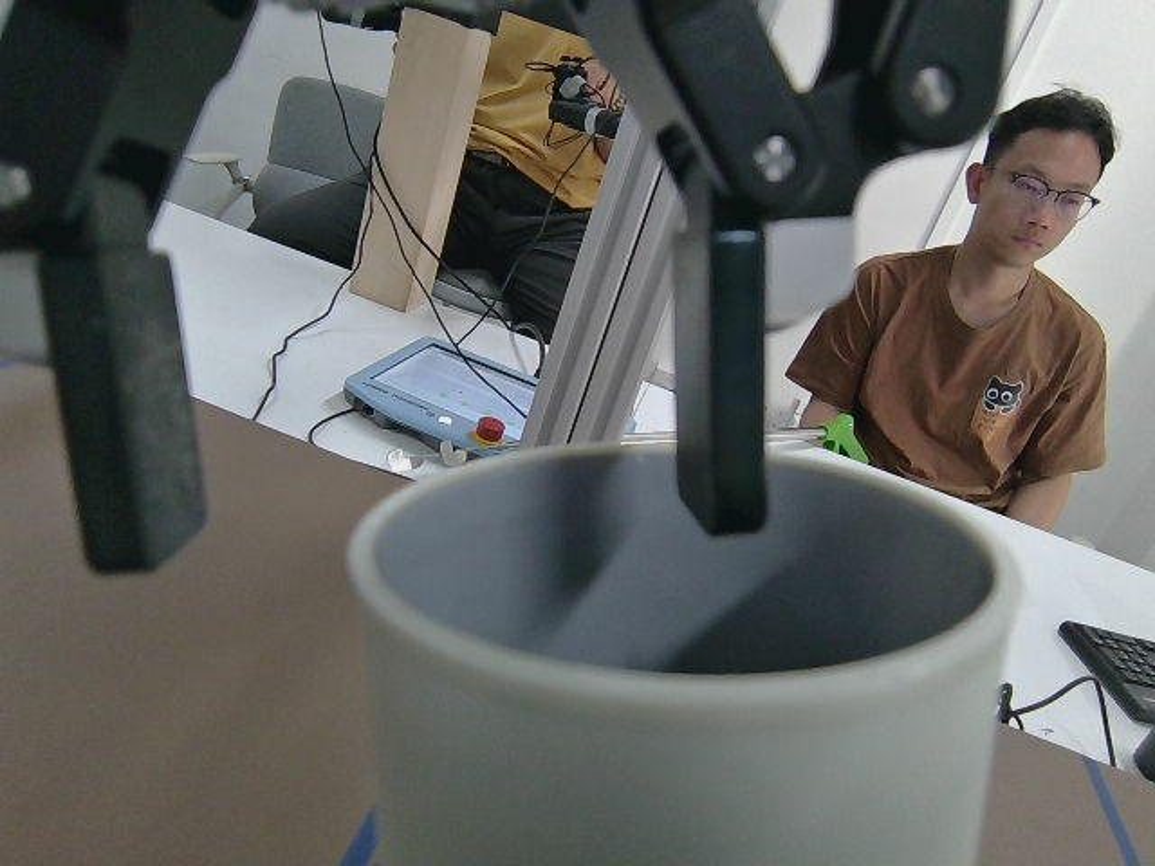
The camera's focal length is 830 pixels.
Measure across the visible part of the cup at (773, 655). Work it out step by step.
Real span ≈ 7.8 cm
Edges: (369, 655), (1000, 655)
Span in pixels = 1000 − 369 = 631 px
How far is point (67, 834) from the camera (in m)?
0.317
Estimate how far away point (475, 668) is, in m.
0.088
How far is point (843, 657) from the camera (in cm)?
14.8
